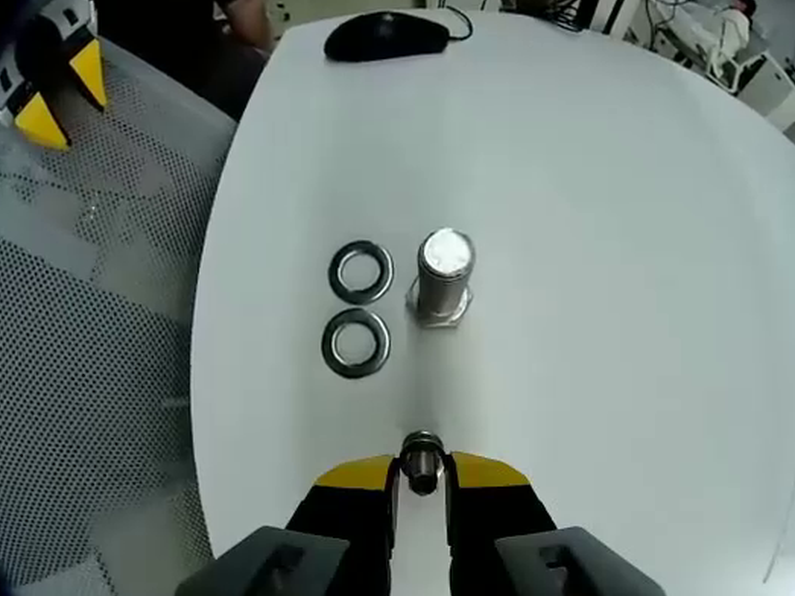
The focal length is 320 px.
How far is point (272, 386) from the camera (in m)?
0.162
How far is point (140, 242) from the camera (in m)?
0.161
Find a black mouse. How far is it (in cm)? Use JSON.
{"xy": [389, 41], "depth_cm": 19.9}
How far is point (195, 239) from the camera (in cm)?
20.4
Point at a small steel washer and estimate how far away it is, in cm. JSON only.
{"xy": [348, 317], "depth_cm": 16.5}
